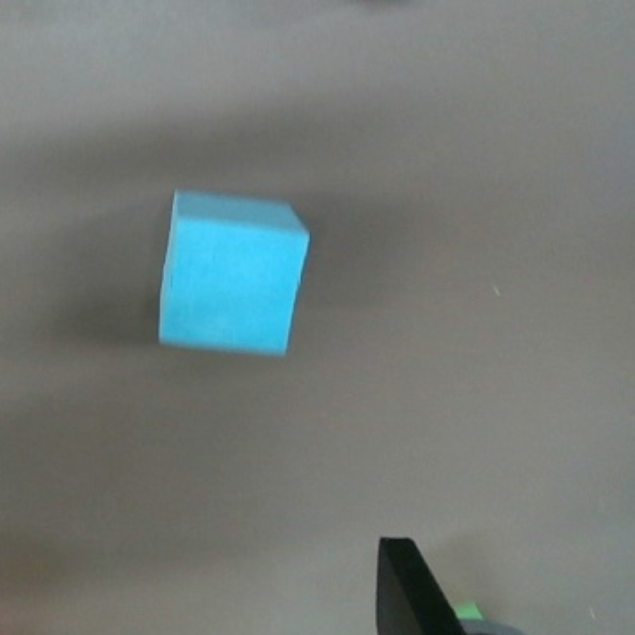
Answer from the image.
> In the image, to point at the blue block at (237,249), up or down for the end effector? Format: JSON
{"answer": "up"}
> can u tell if the blue block at (237,249) is left or right of gripper
Format: JSON
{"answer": "right"}
> Along the approach direction, how far must the gripper still advance to reach the blue block at (237,249) in inches? Format: JSON
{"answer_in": 6.0}
